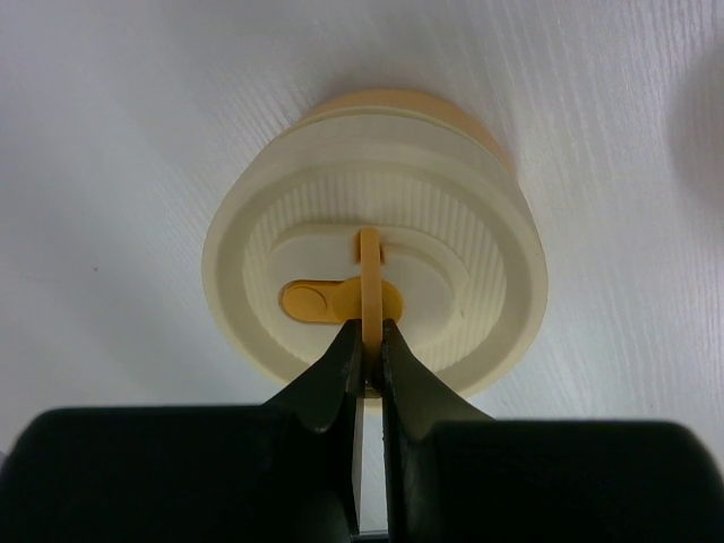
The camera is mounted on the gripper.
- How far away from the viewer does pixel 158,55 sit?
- around 17.9 cm
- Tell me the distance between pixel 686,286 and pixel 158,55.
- around 24.9 cm
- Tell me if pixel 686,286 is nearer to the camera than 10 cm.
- no
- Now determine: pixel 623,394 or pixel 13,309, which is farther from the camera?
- pixel 13,309
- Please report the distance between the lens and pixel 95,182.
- around 22.0 cm
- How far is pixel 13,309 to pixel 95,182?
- around 14.1 cm
